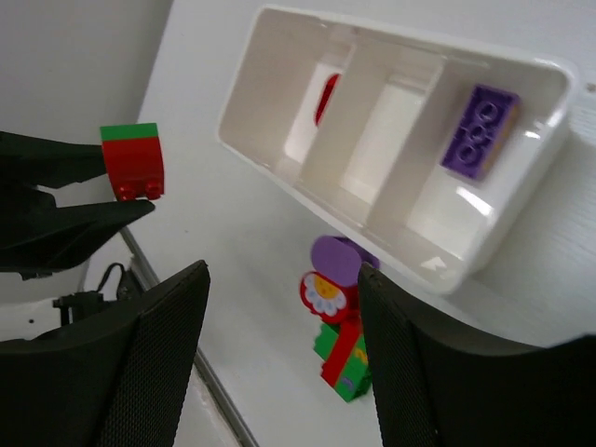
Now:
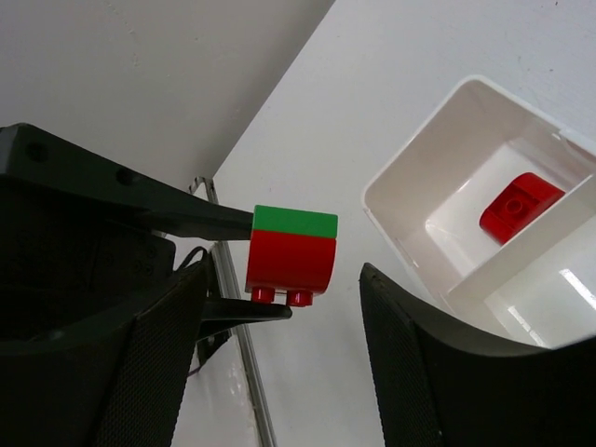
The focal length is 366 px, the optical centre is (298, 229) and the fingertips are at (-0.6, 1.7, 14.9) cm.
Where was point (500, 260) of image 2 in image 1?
[326, 140]
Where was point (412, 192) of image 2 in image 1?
[260, 120]
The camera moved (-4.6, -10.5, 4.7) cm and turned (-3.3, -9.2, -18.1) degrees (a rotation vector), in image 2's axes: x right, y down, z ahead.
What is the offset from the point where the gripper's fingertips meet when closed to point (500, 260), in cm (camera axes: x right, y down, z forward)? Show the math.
Same point in image 1: (326, 140)
Lens distortion: small
Without the rotation = (326, 140) rotated by (3.3, 9.2, 18.1) degrees = (418, 138)
Parallax in y = 138 − 260 = -122 px
Pixels from centre = 138 − 229 = -91 px
Depth = (focal length × move down − pixels from centre × move ahead) / parallax = (366 × (-10.5) − (-91) × 4.7) / (-122) = (-3843 − (-427.7)) / (-122) = -3415.3 / (-122) = 28.0 cm
Right of the camera = (x − centre x) × depth / focal length = (500 − 298) × 28.0 / 366 = 15.5 cm
Down from the camera = (y − centre y) × depth / focal length = (260 − 229) × 28.0 / 366 = 2.4 cm
From the fingertips = (right, down, depth) − fingertips = (15.5, 2.4, 28.0) − (-0.6, 1.7, 14.9) = (16.1, 0.7, 13.1) cm
If I closed now, would that point be between the fingertips? no
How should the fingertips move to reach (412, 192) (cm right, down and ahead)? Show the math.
Same point in image 1: (260, 120)
Lens distortion: small
Without the rotation = (260, 120) rotated by (3.3, 9.2, 18.1) degrees = (358, 99)
Parallax in y = 99 − 192 = -93 px
Pixels from centre = 99 − 229 = -130 px
Depth = (focal length × move down − pixels from centre × move ahead) / parallax = (366 × (-10.5) − (-130) × 4.7) / (-93) = (-3843 − (-611)) / (-93) = -3232 / (-93) = 34.8 cm
Right of the camera = (x − centre x) × depth / focal length = (412 − 298) × 34.8 / 366 = 10.8 cm
Down from the camera = (y − centre y) × depth / focal length = (192 − 229) × 34.8 / 366 = -3.5 cm
From the fingertips = (right, down, depth) − fingertips = (10.8, -3.5, 34.8) − (-0.6, 1.7, 14.9) = (11.4, -5.2, 19.9) cm
If I closed now, would that point be between the fingertips? no
